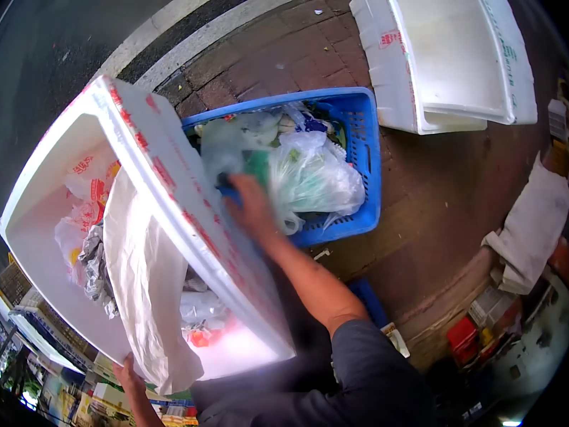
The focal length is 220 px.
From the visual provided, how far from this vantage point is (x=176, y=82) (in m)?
0.675

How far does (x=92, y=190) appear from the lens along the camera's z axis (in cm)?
28.2

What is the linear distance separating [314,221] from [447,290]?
1504 millimetres

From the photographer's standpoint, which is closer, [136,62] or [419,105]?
[419,105]

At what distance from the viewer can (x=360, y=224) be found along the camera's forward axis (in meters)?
0.634

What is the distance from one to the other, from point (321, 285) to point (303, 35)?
0.885 meters

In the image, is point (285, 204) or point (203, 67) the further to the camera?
point (203, 67)

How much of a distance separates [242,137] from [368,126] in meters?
0.389

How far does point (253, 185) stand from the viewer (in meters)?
0.419

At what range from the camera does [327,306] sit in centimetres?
38.5

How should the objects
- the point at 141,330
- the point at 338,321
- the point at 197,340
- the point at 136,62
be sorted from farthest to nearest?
1. the point at 136,62
2. the point at 197,340
3. the point at 338,321
4. the point at 141,330

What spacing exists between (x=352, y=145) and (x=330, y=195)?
0.206 meters

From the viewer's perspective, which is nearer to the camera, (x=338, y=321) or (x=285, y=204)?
(x=338, y=321)

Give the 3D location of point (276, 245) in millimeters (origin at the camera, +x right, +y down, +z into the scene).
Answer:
(-15, 59, 403)

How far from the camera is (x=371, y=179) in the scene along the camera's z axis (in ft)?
1.970

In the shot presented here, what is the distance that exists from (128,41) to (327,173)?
3.689 ft

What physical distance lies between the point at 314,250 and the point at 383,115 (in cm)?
70.9

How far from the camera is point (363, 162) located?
0.630 meters

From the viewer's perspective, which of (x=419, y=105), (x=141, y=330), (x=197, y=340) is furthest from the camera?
(x=419, y=105)

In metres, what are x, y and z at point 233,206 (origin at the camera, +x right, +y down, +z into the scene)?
(-0.098, -0.013, 0.415)

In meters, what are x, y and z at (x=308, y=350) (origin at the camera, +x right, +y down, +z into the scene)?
(0.071, 0.366, 0.499)

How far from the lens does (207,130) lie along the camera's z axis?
580mm

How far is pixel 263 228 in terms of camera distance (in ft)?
1.313
